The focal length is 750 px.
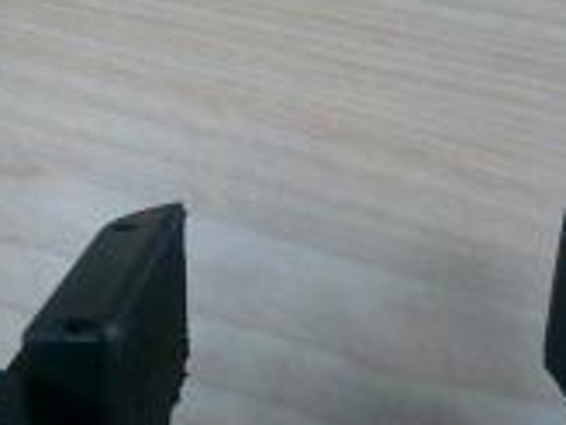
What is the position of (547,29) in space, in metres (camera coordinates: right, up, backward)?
(0.060, 0.042, -0.171)

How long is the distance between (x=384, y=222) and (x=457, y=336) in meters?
0.026

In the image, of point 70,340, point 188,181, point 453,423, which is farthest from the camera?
point 188,181

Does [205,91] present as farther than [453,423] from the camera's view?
Yes

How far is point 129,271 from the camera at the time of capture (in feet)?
0.273

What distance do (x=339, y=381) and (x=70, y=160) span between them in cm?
7.2

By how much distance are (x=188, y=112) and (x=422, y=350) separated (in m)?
0.071

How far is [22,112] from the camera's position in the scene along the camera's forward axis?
16.3 cm

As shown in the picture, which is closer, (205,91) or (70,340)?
(70,340)

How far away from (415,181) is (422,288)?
0.078 feet

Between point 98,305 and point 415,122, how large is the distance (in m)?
0.098

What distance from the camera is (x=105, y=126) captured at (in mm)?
160

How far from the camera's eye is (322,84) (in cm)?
16.4

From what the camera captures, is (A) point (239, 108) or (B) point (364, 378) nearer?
(B) point (364, 378)

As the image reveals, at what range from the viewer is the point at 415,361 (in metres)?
0.130

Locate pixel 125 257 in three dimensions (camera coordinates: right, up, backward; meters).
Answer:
(-0.018, -0.005, -0.086)

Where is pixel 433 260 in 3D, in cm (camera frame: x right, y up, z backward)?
(2.8, -0.9, -14.0)

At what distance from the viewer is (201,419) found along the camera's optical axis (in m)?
0.125

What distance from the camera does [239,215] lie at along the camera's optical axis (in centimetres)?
14.7

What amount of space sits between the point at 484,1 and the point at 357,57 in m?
0.035

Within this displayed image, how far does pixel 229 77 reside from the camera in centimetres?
16.6

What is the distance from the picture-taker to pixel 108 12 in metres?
0.179

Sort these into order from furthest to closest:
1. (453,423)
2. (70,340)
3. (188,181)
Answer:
1. (188,181)
2. (453,423)
3. (70,340)
